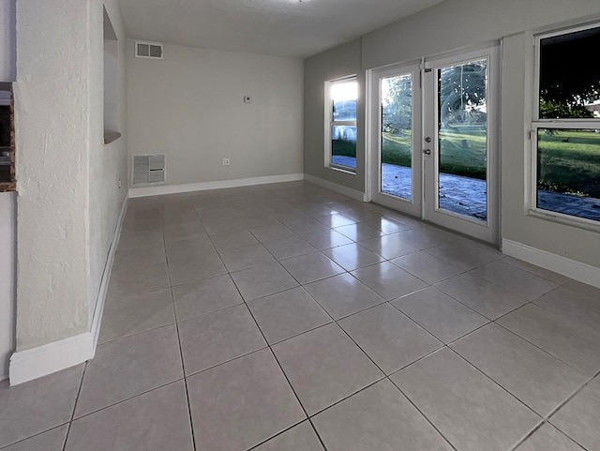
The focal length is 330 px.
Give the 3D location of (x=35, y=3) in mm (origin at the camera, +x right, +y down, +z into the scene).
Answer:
(-1115, -936, 1394)

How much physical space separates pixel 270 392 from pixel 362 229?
2.63m

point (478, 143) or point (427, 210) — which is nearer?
point (478, 143)

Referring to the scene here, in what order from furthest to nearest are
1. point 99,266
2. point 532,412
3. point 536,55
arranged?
point 536,55
point 99,266
point 532,412

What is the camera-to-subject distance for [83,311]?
1640 millimetres

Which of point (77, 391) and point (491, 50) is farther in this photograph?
point (491, 50)

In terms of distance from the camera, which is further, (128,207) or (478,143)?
(128,207)

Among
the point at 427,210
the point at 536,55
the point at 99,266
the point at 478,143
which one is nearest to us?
the point at 99,266

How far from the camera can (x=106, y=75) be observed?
145 inches

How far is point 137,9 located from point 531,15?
159 inches

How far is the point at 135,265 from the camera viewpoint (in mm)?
2848

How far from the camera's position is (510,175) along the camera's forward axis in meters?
3.02

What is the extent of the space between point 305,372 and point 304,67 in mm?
6262

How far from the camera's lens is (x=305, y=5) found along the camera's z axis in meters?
3.68

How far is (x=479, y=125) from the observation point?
3.38 metres

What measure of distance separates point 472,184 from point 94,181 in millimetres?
3459

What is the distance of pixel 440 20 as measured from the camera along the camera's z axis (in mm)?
3539

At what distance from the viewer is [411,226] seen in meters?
3.98

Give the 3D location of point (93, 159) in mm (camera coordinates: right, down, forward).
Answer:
(-1130, -359, 1810)

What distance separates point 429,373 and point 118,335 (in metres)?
1.70

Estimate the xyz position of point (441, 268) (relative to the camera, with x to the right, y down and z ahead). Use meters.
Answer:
(1.20, 0.37, 2.80)

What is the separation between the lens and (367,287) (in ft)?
8.13

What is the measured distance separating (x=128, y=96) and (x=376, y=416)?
18.3ft
